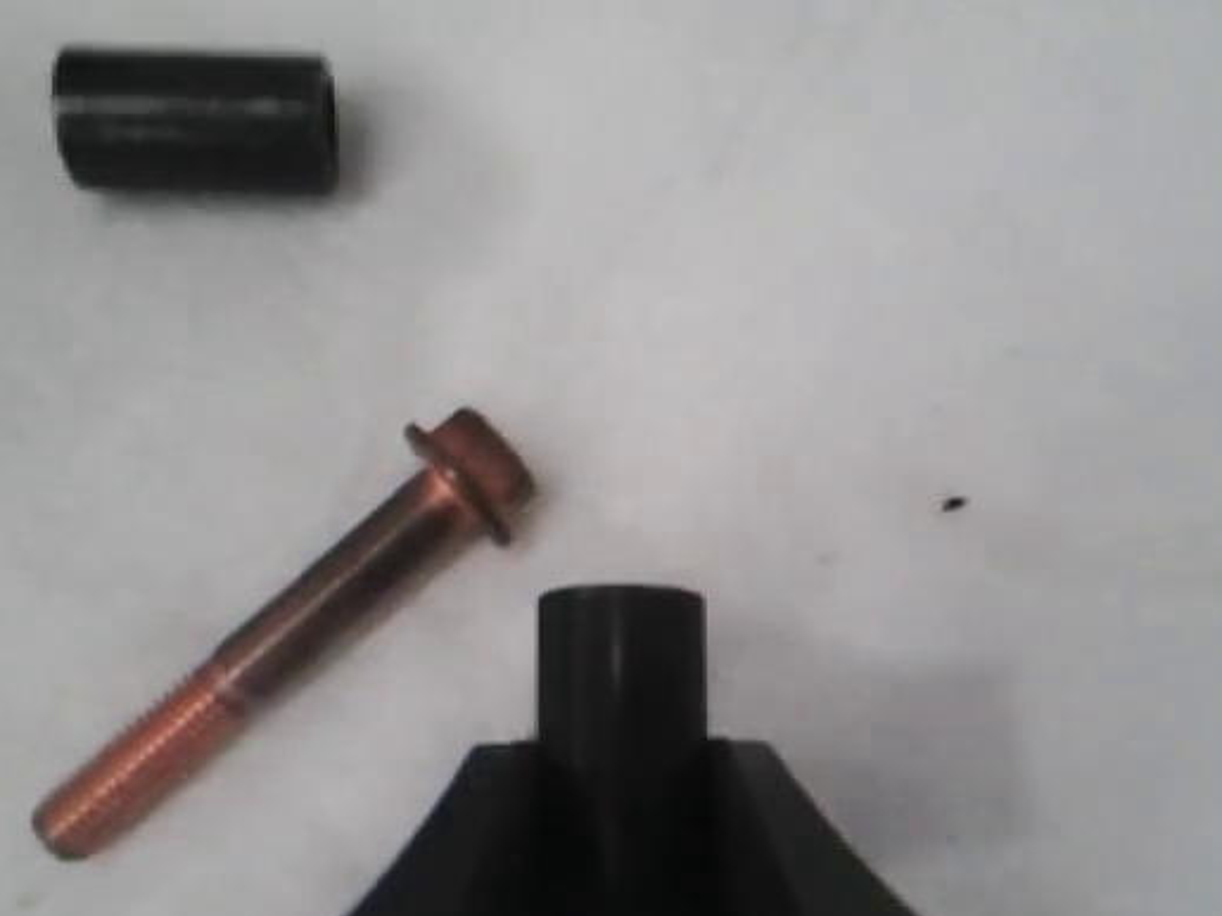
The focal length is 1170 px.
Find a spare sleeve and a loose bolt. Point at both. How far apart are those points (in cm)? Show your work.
Spare sleeve: pixel (195, 117), depth ≈ 14.8 cm
Loose bolt: pixel (288, 668), depth ≈ 14.3 cm
Difference in the image plane ≈ 7.0 cm
Depth difference = 14.8 - 14.3 = 0.5 cm
Straight-line distance = √(difference in the image plane² + depth difference²) = √(7.0² + 0.5²) = 7.0 cm
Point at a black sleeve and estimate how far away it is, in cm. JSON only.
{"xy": [625, 653], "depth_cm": 11.5}
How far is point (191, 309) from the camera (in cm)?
15.8
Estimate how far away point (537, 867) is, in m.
0.112
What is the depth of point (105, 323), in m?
0.157
